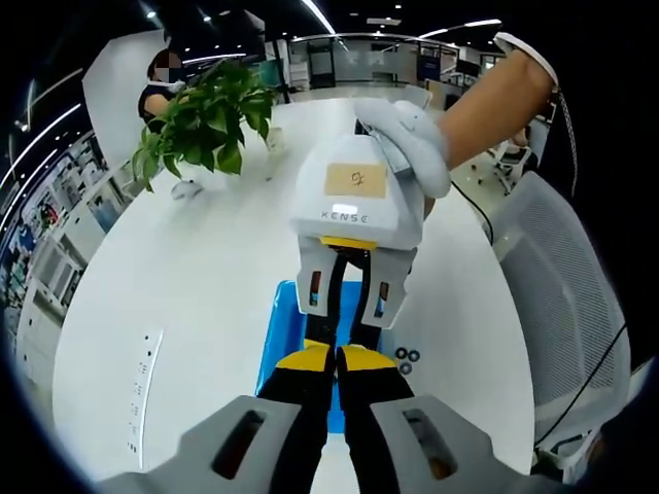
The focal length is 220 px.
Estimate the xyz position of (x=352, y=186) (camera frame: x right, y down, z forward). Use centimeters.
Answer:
(0.8, -2.5, 8.7)

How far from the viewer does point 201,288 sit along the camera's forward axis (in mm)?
319

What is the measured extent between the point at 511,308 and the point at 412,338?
17.9 centimetres

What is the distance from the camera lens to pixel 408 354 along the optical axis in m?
0.233

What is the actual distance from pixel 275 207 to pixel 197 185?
30.6cm

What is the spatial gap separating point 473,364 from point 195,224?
0.594 metres

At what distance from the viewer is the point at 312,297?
165 mm

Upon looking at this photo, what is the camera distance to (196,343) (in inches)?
9.95

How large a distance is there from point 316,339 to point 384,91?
5.773m

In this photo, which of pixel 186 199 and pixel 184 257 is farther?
pixel 186 199

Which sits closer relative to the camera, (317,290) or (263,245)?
(317,290)

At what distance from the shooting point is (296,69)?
439.5 centimetres

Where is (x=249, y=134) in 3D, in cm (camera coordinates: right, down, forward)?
(-39.1, -53.6, 86.7)

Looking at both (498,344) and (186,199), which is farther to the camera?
(186,199)

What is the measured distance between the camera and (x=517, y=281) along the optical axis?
0.978 feet

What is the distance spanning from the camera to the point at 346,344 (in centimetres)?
24.8

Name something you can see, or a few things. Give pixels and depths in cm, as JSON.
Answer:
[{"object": "blue container", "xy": [283, 329], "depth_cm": 24.5}]

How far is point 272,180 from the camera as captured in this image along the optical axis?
525 millimetres
